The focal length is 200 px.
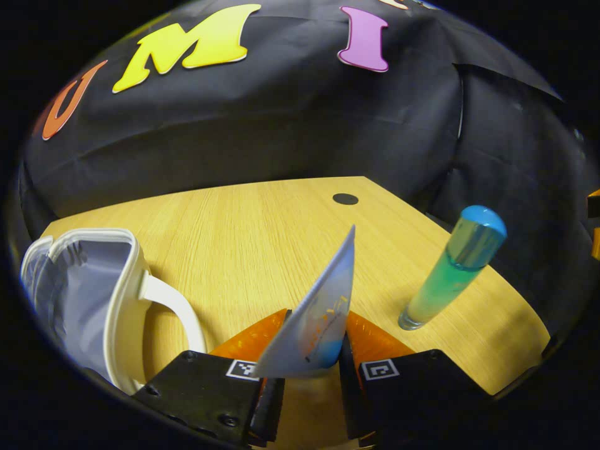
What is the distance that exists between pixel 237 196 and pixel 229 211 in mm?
65

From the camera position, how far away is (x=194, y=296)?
0.620ft

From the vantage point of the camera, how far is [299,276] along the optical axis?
22.0 cm

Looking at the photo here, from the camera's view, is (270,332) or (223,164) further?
(223,164)

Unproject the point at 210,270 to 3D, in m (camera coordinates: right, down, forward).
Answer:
(-0.112, 0.063, 0.224)

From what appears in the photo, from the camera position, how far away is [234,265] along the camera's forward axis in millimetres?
233

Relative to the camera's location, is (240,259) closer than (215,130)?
Yes

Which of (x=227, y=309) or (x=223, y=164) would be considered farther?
(x=223, y=164)

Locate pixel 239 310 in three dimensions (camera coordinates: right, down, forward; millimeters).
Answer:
(-64, 98, 178)

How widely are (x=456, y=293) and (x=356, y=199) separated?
0.309 m

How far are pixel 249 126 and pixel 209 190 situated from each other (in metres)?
0.186

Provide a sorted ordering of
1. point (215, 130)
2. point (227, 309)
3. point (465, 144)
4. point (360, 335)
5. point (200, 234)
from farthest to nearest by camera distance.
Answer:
point (465, 144) → point (215, 130) → point (200, 234) → point (227, 309) → point (360, 335)

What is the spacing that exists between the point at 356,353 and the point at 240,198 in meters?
0.366

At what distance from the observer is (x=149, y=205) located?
360 mm

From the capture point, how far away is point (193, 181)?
41.3cm

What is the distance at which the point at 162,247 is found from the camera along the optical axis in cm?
25.3

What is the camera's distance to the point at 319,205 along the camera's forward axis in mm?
362

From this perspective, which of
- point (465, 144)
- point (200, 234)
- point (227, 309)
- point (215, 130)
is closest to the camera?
point (227, 309)

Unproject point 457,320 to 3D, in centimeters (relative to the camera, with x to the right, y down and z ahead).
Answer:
(18.1, 12.8, 14.9)

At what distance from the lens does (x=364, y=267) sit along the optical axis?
0.232 m

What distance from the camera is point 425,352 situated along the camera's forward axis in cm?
5.9

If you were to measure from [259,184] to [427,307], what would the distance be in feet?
1.391

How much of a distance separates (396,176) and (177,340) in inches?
25.36
